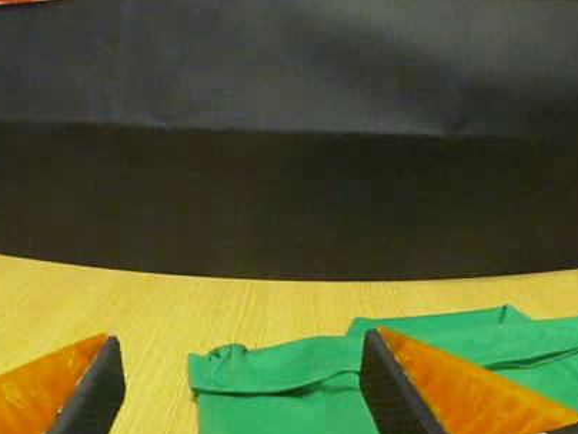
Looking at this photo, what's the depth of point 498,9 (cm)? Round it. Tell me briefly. Point 498,9 sits 34cm from the camera.
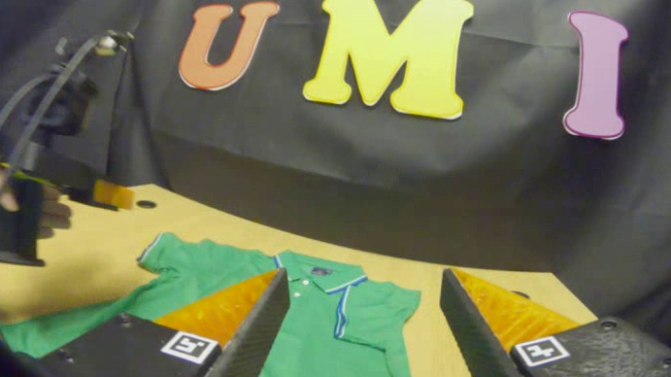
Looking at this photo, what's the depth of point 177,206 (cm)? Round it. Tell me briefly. Point 177,206 sits 76cm from the camera.
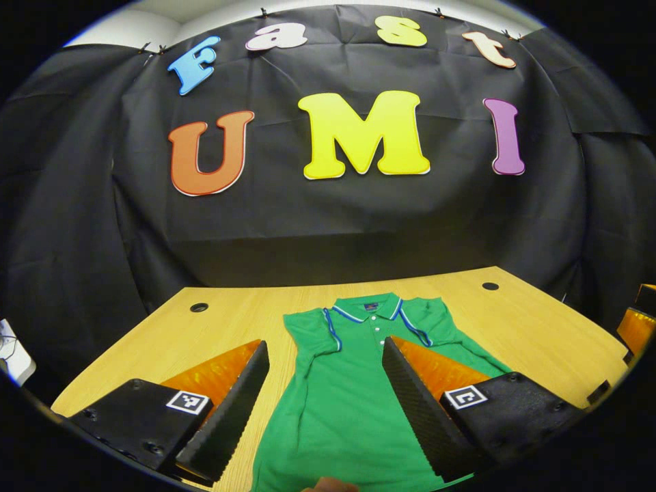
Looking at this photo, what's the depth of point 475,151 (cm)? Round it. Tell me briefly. Point 475,151 sits 45cm from the camera.
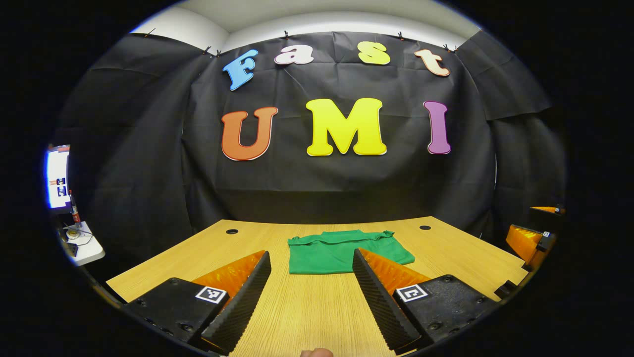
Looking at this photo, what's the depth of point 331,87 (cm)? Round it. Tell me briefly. Point 331,87 sits 59cm from the camera.
